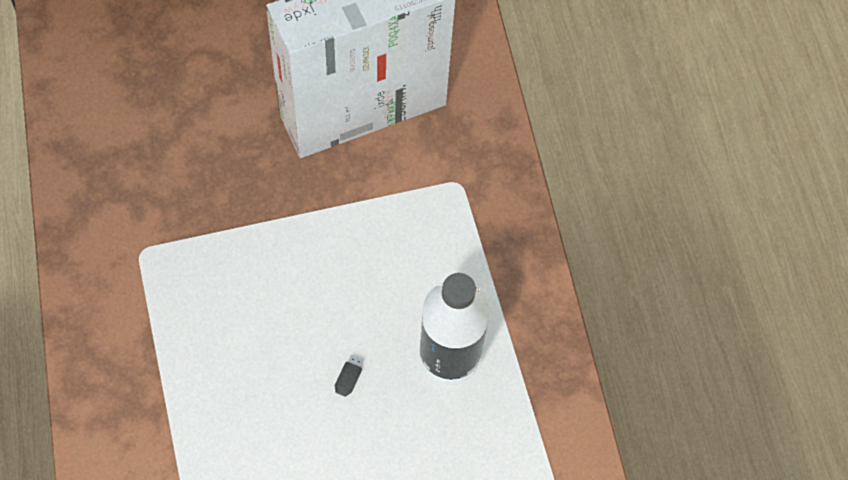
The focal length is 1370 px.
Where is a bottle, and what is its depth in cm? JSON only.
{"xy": [453, 330], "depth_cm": 123.5}
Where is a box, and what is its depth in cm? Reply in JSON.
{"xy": [357, 65], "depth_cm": 134.4}
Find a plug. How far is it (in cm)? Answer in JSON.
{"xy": [348, 376], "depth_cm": 133.6}
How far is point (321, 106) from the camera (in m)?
1.381
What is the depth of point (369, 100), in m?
1.411
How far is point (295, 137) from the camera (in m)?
1.428
